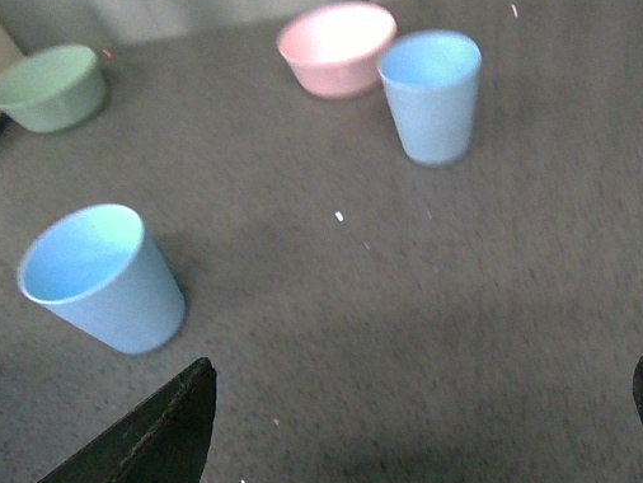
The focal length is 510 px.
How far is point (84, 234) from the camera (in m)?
0.326
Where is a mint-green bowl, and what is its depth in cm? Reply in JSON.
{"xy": [52, 104], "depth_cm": 52.8}
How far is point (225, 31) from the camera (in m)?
0.646
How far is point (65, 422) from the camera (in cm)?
31.7
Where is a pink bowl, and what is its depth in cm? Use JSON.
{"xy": [332, 46], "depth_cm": 55.3}
